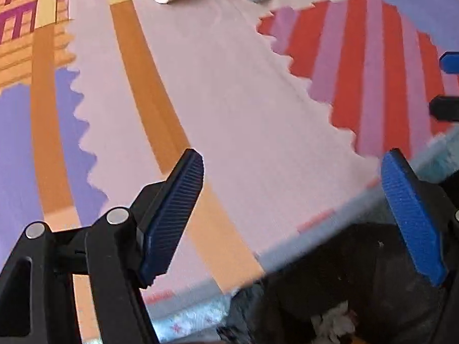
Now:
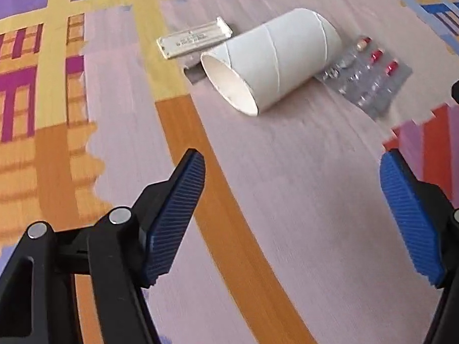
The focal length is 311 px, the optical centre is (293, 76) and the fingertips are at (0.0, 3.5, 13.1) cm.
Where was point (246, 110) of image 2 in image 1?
[162, 1]
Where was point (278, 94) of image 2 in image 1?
out of view
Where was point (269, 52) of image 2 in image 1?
out of view
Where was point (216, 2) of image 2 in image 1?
out of view
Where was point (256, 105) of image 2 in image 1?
out of view
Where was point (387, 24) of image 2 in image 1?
out of view
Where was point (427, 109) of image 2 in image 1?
[308, 1]
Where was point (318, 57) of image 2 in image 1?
out of view
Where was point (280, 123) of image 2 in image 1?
[184, 7]
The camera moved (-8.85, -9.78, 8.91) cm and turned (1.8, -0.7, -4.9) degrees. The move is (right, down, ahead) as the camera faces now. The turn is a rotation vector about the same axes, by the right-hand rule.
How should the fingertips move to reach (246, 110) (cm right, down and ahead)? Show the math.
Same point in image 1: (162, 1)
Lens distortion: too large to triangulate
Estimated depth ≈ 20.1 cm
Right of the camera = (x − centre x) × depth ÷ focal length = (246 − 293) × 20.1 ÷ 311 = -3.0 cm
Down from the camera = (y − centre y) × depth ÷ focal length = (110 − 76) × 20.1 ÷ 311 = 2.2 cm
Offset = (right, down, depth) − fingertips = (-3.0, 2.2, 20.1) − (0.0, 3.5, 13.1) = (-3.0, -1.3, 7.0) cm
Between the fingers? no
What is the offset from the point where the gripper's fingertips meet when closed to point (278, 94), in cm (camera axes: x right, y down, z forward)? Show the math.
Same point in image 1: out of view, so can't triangulate
Estimated depth ≈ 19.9 cm
Right of the camera = (x − centre x) × depth ÷ focal length = (278 − 293) × 19.9 ÷ 311 = -1.0 cm
Down from the camera = (y − centre y) × depth ÷ focal length = (94 − 76) × 19.9 ÷ 311 = 1.2 cm
Offset = (right, down, depth) − fingertips = (-1.0, 1.2, 19.9) − (0.0, 3.5, 13.1) = (-1.0, -2.3, 6.8) cm
Between the fingers? no
